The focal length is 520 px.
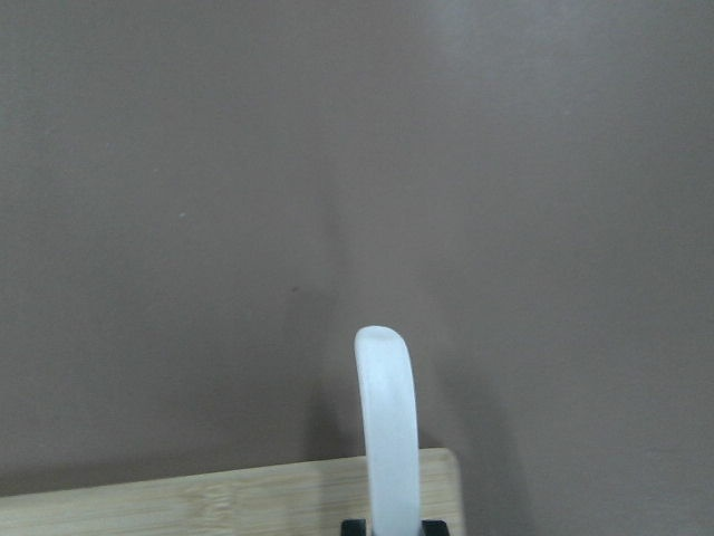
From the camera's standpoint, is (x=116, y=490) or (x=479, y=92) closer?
(x=116, y=490)

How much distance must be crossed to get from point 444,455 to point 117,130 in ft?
0.596

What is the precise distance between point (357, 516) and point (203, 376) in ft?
0.255

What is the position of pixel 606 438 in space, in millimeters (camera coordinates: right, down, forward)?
(97, 65, 202)

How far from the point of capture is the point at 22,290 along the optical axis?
0.205m

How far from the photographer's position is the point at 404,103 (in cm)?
21.4

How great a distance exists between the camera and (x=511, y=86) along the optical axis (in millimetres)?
215

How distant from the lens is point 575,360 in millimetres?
205

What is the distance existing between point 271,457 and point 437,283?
9.4 cm

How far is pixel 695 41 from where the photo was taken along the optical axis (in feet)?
0.715

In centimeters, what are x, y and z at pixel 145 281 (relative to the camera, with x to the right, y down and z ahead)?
(-8.4, 0.4, 20.6)

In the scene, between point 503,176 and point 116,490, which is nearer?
point 116,490

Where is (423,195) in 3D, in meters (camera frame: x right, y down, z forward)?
(0.027, -0.031, 0.211)

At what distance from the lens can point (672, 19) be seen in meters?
0.219

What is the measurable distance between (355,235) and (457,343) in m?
0.059

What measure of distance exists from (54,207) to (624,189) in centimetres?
23.1

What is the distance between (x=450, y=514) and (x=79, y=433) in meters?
0.143

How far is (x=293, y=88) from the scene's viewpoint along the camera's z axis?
0.214m

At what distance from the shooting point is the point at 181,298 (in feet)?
0.675

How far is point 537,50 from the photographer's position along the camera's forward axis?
217 millimetres

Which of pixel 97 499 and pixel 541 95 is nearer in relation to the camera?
pixel 97 499
